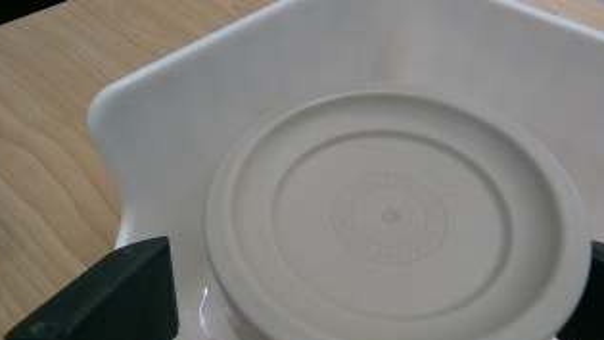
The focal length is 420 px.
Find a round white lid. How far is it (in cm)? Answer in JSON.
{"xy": [399, 244], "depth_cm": 8.7}
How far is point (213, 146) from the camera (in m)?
0.14
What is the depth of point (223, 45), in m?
0.13
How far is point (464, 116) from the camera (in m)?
0.10
